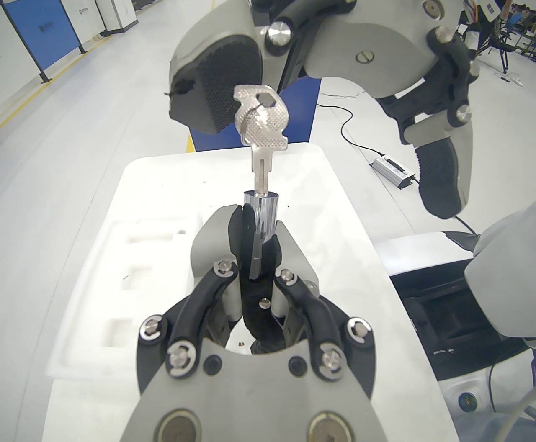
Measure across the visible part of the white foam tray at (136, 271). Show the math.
Real size ≈ 28.4 cm
Opposite edges: (95, 378), (162, 219)
Apparent size = √((162 - 95)² + (378 - 219)²) = 173 px
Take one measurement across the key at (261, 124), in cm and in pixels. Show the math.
Real size ≈ 5.1 cm
Opposite edges: (260, 85), (265, 196)
Apparent size = √((265 - 260)² + (196 - 85)²) = 111 px
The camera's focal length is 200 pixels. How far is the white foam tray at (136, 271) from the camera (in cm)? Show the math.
Depth = focal length · real size / apparent size = 200 · 28.4 / 173 = 32.8 cm
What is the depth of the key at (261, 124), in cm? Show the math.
Depth = focal length · real size / apparent size = 200 · 5.1 / 111 = 9.2 cm
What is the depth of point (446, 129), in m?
0.084
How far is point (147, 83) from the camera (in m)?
2.443
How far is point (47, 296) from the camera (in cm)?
95.7
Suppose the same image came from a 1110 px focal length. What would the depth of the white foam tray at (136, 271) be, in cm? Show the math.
Depth = focal length · real size / apparent size = 1110 · 28.4 / 173 = 182.2 cm
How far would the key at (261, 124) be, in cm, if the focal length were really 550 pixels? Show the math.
Depth = focal length · real size / apparent size = 550 · 5.1 / 111 = 25.3 cm
